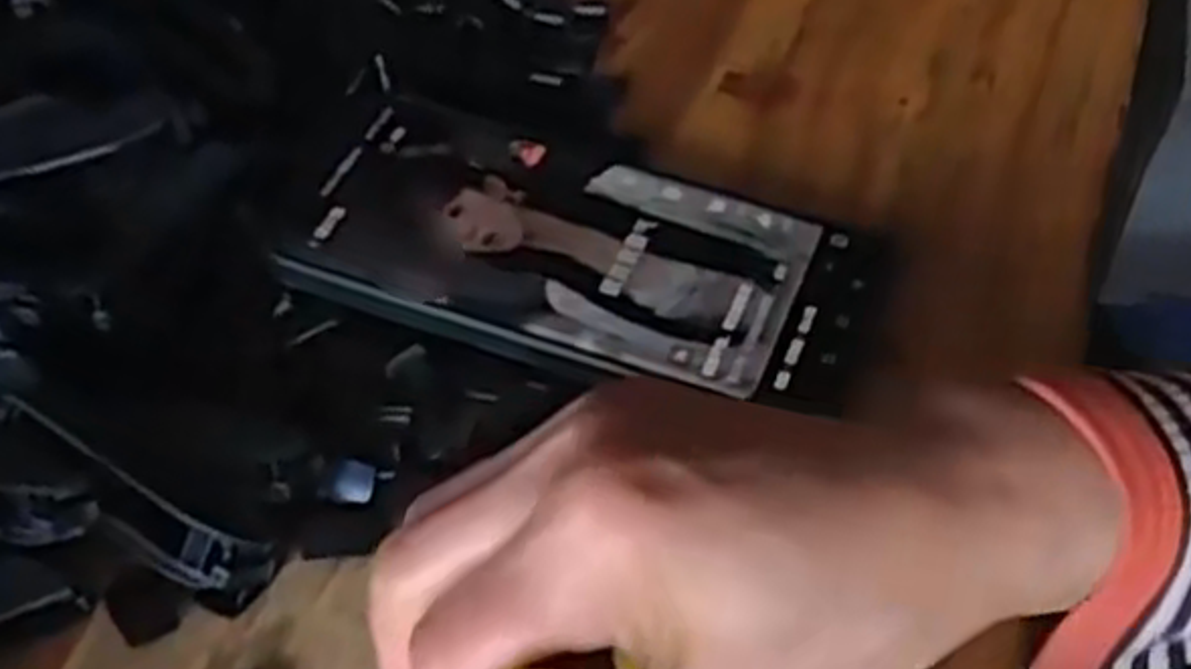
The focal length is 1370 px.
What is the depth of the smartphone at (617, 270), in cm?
38.0
